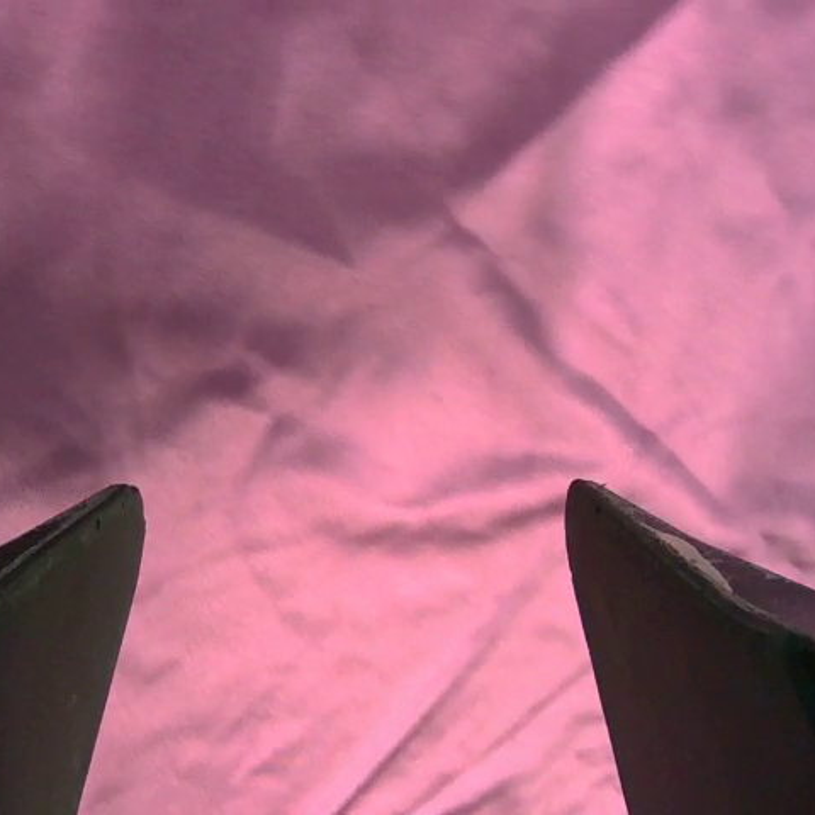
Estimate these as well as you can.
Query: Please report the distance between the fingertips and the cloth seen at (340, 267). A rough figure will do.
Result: 5 cm.
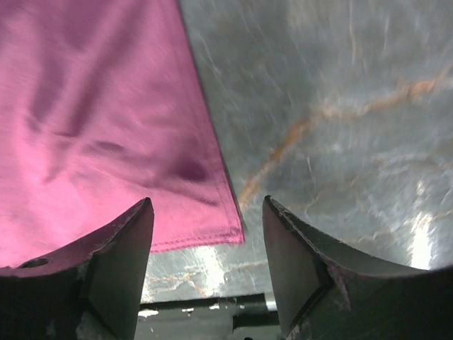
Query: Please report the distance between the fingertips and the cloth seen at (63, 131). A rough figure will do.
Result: 8 cm.
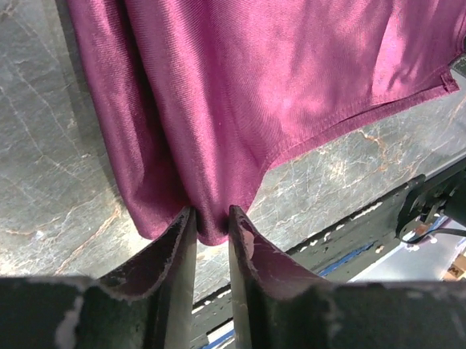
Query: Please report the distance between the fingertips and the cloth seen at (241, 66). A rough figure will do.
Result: 7 cm.
